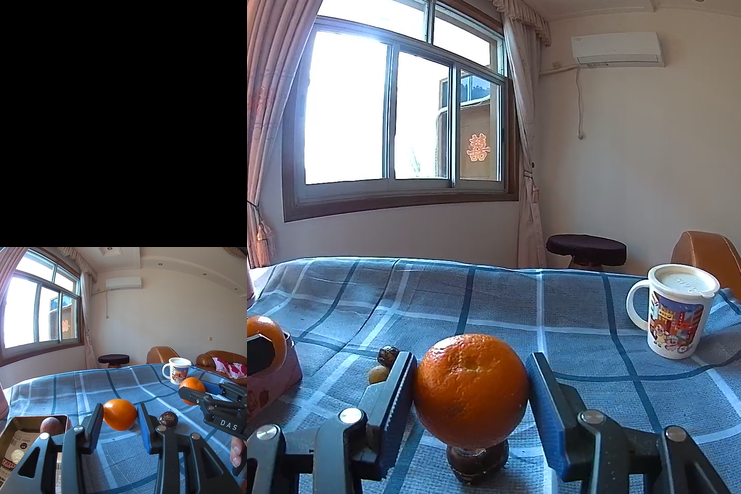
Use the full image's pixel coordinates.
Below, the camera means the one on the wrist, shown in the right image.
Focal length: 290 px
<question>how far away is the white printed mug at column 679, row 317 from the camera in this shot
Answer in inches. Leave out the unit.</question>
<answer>10.7</answer>
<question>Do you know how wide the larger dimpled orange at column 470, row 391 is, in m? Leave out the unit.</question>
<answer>0.042</answer>
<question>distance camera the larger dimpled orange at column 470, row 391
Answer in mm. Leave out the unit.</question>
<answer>95</answer>
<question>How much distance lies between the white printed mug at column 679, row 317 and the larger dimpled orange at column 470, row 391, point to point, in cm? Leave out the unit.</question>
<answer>29.7</answer>
